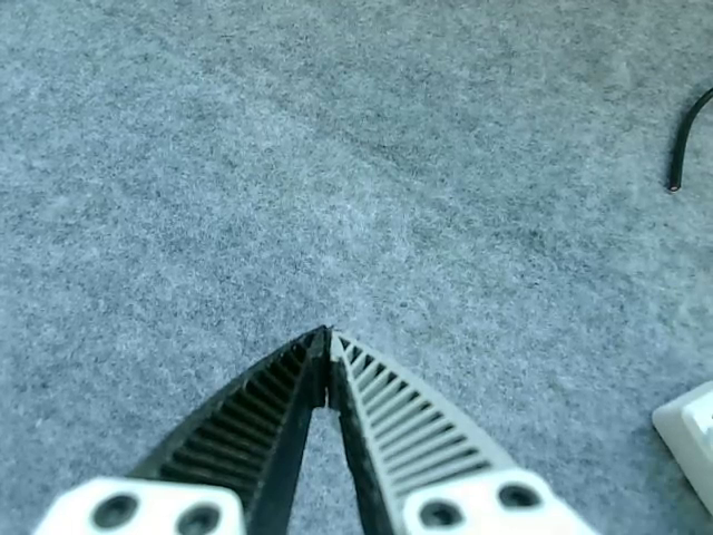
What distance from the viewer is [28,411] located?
0.525 ft

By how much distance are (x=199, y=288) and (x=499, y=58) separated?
16.2 centimetres

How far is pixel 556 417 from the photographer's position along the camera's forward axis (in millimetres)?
168

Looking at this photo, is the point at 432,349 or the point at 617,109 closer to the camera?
the point at 432,349

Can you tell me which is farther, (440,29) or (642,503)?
(440,29)

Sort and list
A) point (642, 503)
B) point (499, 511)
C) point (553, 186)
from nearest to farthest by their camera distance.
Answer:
point (499, 511) < point (642, 503) < point (553, 186)

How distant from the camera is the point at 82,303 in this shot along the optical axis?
174mm

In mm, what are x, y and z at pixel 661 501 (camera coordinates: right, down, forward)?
(98, 74, 161)

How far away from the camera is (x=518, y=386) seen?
0.562 ft

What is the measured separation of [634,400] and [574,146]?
10.2 cm

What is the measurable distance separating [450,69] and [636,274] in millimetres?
114

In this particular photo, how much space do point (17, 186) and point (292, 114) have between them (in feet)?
0.35

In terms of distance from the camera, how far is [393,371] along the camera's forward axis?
10.8cm

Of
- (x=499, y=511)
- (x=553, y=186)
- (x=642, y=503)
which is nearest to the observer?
(x=499, y=511)

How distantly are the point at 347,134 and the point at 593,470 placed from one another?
0.491ft

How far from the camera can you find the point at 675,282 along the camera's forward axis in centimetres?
18.8

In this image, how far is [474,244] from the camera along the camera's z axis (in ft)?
0.62

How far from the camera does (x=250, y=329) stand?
17.3cm

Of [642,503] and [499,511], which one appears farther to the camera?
[642,503]

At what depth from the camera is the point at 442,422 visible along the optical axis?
92 millimetres

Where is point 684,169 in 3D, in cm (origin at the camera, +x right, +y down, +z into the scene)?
(13.5, -4.0, 20.7)

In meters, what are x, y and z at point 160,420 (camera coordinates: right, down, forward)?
(-0.062, 0.049, 0.161)

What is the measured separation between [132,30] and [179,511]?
21.5 centimetres
